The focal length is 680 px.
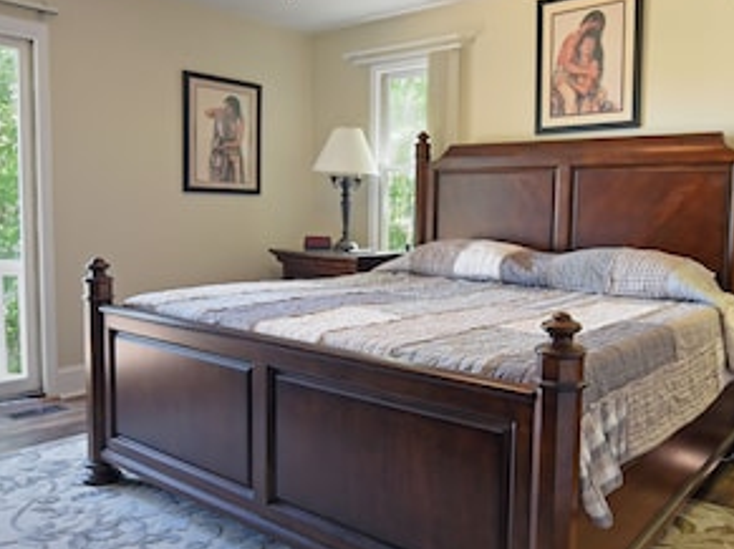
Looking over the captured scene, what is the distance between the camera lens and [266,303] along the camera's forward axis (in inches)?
102

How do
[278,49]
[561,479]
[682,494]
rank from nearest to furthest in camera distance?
[561,479] → [682,494] → [278,49]

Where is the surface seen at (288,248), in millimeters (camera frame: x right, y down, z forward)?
(-586, -212, 5429)

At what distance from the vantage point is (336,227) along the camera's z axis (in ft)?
17.5

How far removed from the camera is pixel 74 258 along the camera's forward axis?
4.27 m

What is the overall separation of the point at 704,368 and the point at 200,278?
136 inches

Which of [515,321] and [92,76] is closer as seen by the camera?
[515,321]

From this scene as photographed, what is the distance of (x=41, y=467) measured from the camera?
3.14 meters

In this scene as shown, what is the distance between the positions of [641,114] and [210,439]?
2776 mm

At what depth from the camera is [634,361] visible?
1922 mm

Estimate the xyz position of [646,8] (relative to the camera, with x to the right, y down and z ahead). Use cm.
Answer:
(152, -144, 356)

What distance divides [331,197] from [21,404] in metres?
2.50

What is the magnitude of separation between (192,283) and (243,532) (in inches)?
103

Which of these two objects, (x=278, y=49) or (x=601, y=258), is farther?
(x=278, y=49)

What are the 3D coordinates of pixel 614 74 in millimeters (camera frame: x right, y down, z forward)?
(1390, -1119, 3692)

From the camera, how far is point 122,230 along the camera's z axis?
14.7 feet

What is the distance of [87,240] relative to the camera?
4317 millimetres

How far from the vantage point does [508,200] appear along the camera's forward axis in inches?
159

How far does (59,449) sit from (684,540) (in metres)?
2.76

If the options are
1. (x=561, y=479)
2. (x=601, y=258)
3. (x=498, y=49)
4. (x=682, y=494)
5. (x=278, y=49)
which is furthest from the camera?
(x=278, y=49)

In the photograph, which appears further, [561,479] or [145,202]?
[145,202]

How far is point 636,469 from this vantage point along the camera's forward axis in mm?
1940

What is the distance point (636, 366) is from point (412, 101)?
327 centimetres
